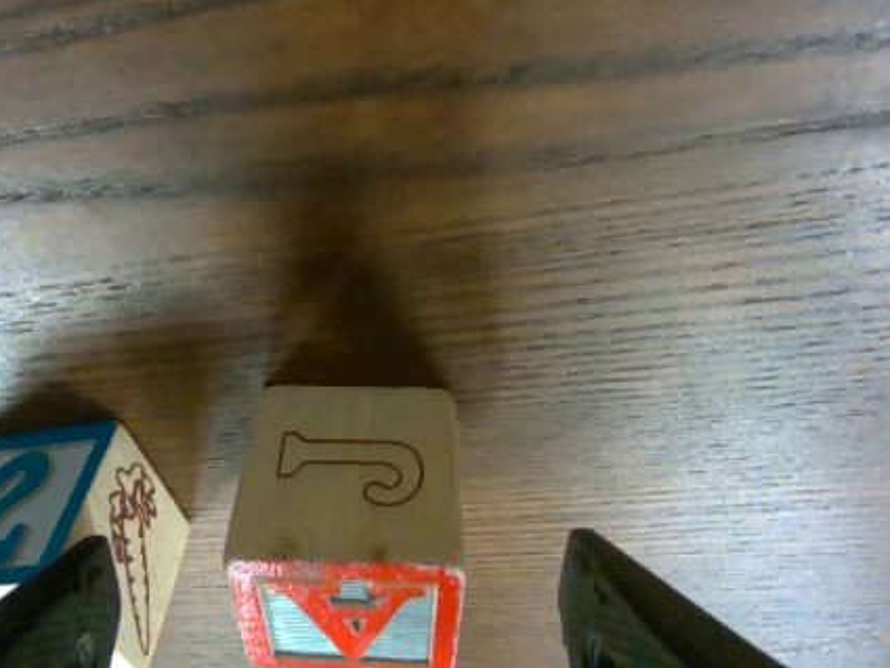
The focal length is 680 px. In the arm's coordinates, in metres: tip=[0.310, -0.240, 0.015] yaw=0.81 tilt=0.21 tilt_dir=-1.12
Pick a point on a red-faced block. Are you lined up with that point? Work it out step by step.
Red-faced block: pixel (347, 477)
Going straight down, the gripper lands at: (337, 570)
Error right in the picture ≈ 0.001 m
Error up in the picture ≈ 0.013 m
Picture right, in the arm's axes = (cos(yaw), sin(yaw)) = (cos(0.81), sin(0.81)) = (0.689, 0.724)
Picture up, in the arm's axes = (-sin(yaw), cos(yaw)) = (-0.724, 0.689)
Move = error right * picture right + error up * picture up = 0.001 * (0.689, 0.724) + 0.013 * (-0.724, 0.689) = (-0.009, 0.010) m
Goal = tip + move = (0.310, -0.240) + (-0.009, 0.010) = (0.301, -0.230) m
Length of the move = sqrt((-0.009)^2 + 0.010^2) = 0.013 m
Lined up (within 0.02 m)? 0.013 < 0.02, so yes
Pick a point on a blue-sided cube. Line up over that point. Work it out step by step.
Blue-sided cube: pixel (17, 538)
Going straight down, the gripper lands at: (337, 570)
Error right in the picture ≈ -0.046 m
Error up in the picture ≈ 0.002 m
Picture right, in the arm's axes = (cos(yaw), sin(yaw)) = (cos(0.81), sin(0.81)) = (0.689, 0.724)
Picture up, in the arm's axes = (-sin(yaw), cos(yaw)) = (-0.724, 0.689)
Move = error right * picture right + error up * picture up = -0.046 * (0.689, 0.724) + 0.002 * (-0.724, 0.689) = (-0.033, -0.032) m
Goal = tip + move = (0.310, -0.240) + (-0.033, -0.032) = (0.277, -0.272) m
Length of the move = sqrt((-0.033)^2 + (-0.032)^2) = 0.046 m
Already lined up (within 0.02 m)? 0.046 >= 0.02, so no
